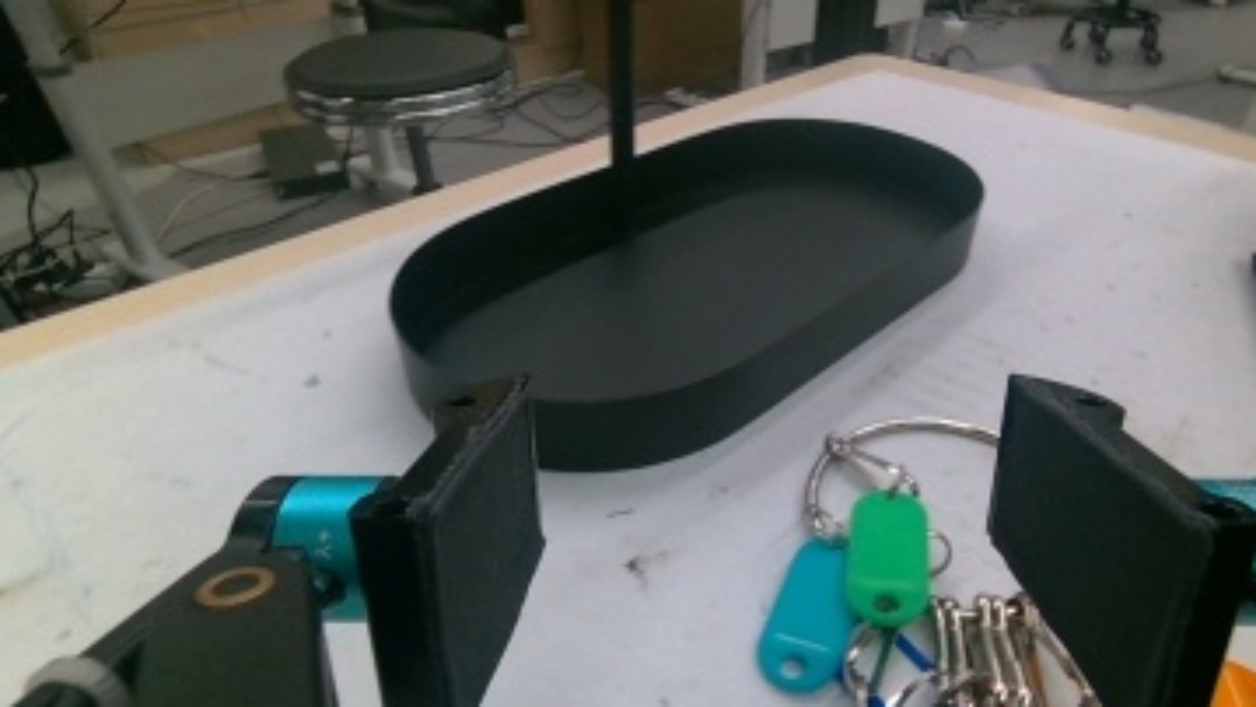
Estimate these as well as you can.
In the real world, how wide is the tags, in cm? 2.2
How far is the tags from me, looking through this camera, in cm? 20.1
